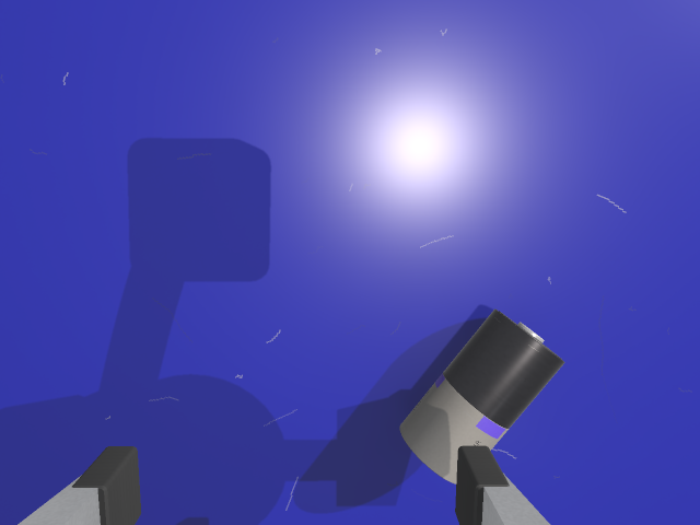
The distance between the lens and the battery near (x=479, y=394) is 148 mm.
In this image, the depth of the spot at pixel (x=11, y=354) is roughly 166 mm.
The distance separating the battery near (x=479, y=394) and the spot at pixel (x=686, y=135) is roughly 107 mm.
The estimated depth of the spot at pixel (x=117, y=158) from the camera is 157 mm.
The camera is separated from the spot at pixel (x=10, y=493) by 175 mm.
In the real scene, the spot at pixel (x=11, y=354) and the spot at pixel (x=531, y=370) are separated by 166 mm, point to point.
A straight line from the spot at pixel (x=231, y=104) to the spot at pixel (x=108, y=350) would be 90 mm long.
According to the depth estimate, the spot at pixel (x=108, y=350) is 167 mm from the camera.
